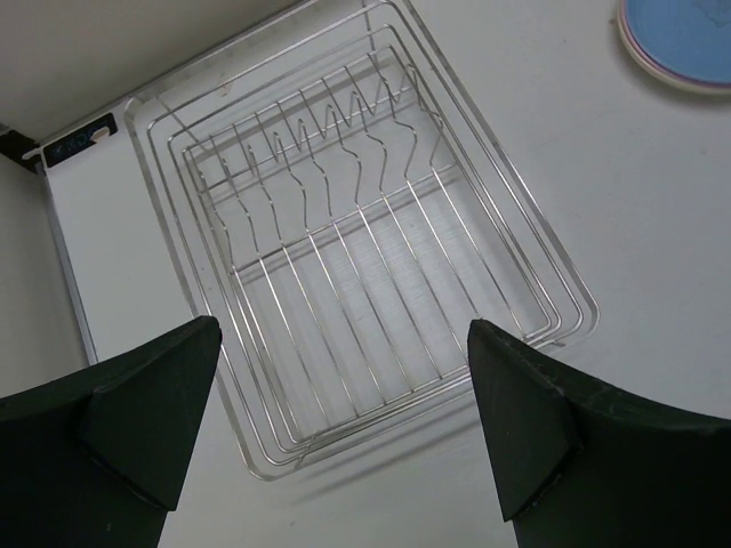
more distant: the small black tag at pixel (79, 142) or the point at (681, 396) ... small black tag at pixel (79, 142)
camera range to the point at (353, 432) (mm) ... 451
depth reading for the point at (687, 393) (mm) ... 414
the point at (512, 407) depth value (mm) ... 106
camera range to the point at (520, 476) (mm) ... 101
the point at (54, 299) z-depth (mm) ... 561
